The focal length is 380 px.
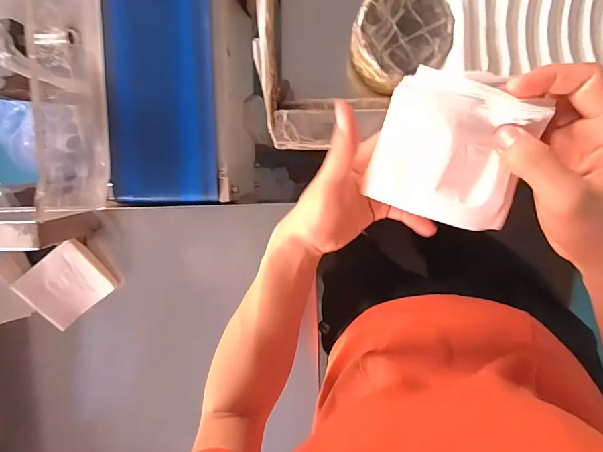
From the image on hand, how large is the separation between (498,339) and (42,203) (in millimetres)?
489

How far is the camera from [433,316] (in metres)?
0.43

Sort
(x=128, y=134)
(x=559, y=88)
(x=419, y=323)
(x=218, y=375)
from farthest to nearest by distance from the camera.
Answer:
(x=128, y=134), (x=419, y=323), (x=218, y=375), (x=559, y=88)

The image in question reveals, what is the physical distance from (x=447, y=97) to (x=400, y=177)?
0.06 metres

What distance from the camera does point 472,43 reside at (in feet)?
1.01

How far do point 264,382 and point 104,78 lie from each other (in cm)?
41.7

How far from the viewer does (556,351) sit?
0.41 metres

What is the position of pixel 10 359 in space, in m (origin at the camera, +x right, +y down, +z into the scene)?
(-0.462, 0.209, 0.594)

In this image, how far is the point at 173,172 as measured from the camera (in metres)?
0.49

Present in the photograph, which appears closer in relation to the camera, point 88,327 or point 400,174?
point 400,174

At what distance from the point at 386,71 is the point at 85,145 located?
361 mm

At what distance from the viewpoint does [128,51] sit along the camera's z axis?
0.45 m

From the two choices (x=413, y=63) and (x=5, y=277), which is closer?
(x=413, y=63)

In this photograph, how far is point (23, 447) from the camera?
2.025ft

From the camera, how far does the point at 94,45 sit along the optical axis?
448 mm

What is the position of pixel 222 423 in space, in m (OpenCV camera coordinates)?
(-0.076, 0.187, 0.369)

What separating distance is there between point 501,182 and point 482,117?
4.7 centimetres

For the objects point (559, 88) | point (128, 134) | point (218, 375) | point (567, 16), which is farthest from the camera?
point (128, 134)

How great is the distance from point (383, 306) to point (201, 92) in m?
0.35

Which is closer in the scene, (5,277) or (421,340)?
(421,340)

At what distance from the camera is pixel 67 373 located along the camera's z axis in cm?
67.7

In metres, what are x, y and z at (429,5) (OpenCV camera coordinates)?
(0.111, -0.193, 0.320)

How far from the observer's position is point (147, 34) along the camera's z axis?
44.8 cm
